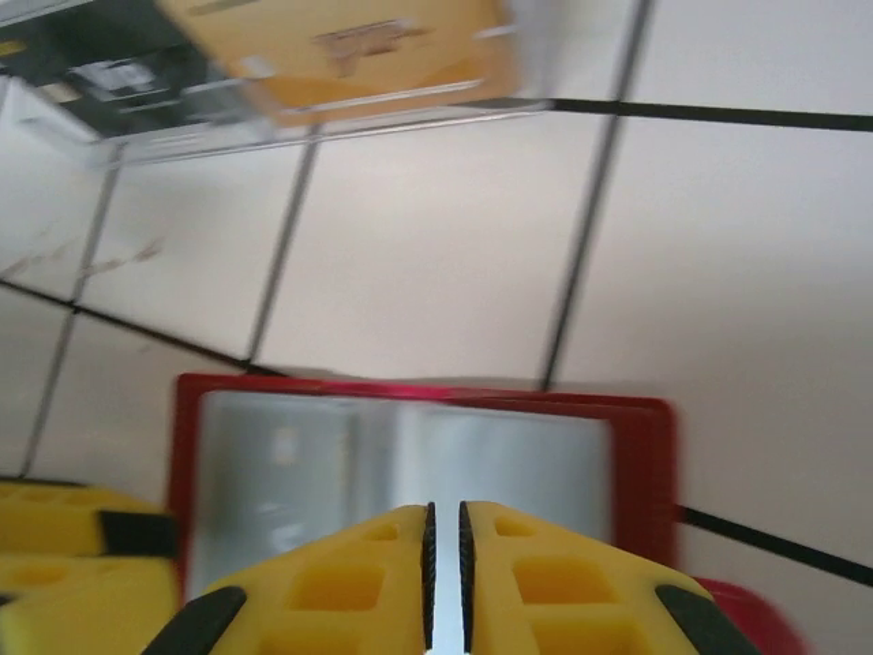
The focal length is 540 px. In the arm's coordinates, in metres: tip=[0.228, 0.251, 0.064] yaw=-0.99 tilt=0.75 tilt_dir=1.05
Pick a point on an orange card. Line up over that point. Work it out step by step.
Orange card: pixel (353, 53)
Going straight down, the gripper lands at: (522, 499)
Gap right in the image ≈ -0.036 m
Gap up in the image ≈ 0.123 m
Image right, in the arm's axes = (cos(yaw), sin(yaw)) = (cos(-0.99), sin(-0.99)) = (0.549, -0.836)
Image up, in the arm's axes = (-sin(yaw), cos(yaw)) = (0.836, 0.549)
Move = gap right × image right + gap up × image up = -0.036 × (0.549, -0.836) + 0.123 × (0.836, 0.549) = (0.083, 0.098) m
Goal = tip + move = (0.228, 0.251) + (0.083, 0.098) = (0.311, 0.349) m
Distance to move = √(0.083² + 0.098²) = 0.128 m
Lined up before moving (within 0.02 m)? 0.128 ≥ 0.02, so no
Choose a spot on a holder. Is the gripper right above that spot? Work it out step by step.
Holder: pixel (409, 452)
Going straight down, the gripper lands at: (522, 499)
Gap right in the image ≈ -0.030 m
Gap up in the image ≈ 0.013 m
Image right, in the arm's axes = (cos(yaw), sin(yaw)) = (cos(-0.99), sin(-0.99)) = (0.549, -0.836)
Image up, in the arm's axes = (-sin(yaw), cos(yaw)) = (0.836, 0.549)
Move = gap right × image right + gap up × image up = -0.030 × (0.549, -0.836) + 0.013 × (0.836, 0.549) = (-0.006, 0.032) m
Goal = tip + move = (0.228, 0.251) + (-0.006, 0.032) = (0.222, 0.283) m
Distance to move = √((-0.006)² + 0.032²) = 0.033 m
Lined up (within 0.02 m)? 0.033 ≥ 0.02, so no
